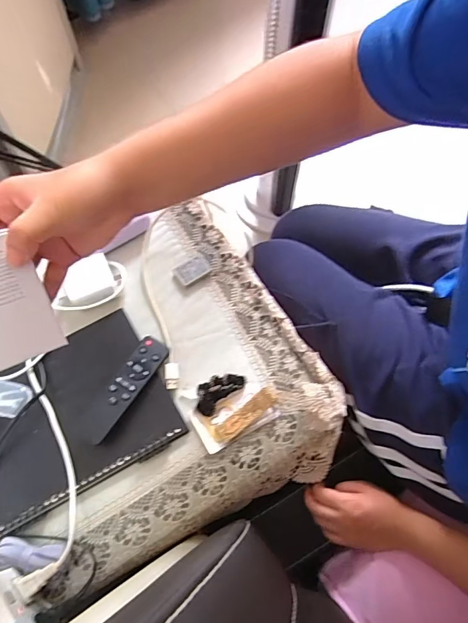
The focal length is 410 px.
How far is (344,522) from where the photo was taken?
45.1 centimetres

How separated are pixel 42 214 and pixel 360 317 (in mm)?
366

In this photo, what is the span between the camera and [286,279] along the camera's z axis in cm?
56.4

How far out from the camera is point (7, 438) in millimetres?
461

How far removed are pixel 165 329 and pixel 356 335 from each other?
23.5 cm

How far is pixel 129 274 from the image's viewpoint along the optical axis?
55.9 centimetres

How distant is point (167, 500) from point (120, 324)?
0.753 ft

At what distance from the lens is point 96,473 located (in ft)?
1.454

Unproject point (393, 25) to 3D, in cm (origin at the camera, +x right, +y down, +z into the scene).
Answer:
(10.3, -18.1, 32.0)

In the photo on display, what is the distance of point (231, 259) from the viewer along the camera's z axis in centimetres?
57.4

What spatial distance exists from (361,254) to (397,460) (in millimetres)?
275

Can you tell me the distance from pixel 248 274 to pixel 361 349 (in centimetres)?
17.6

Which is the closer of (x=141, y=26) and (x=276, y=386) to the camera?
(x=276, y=386)

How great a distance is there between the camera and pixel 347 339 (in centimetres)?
49.5

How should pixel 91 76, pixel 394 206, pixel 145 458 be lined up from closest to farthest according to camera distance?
pixel 145 458 → pixel 394 206 → pixel 91 76

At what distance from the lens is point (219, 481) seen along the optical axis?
451 mm

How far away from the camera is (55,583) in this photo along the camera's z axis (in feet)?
1.267

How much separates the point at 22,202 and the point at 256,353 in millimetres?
306

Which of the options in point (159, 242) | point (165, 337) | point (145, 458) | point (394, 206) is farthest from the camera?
point (394, 206)

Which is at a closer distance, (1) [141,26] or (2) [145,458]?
(2) [145,458]

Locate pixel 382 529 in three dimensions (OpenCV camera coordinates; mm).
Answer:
(169, 250, 438)

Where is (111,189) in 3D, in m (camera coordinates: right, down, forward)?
(-0.089, -0.082, 0.316)

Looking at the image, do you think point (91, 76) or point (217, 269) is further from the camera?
point (91, 76)
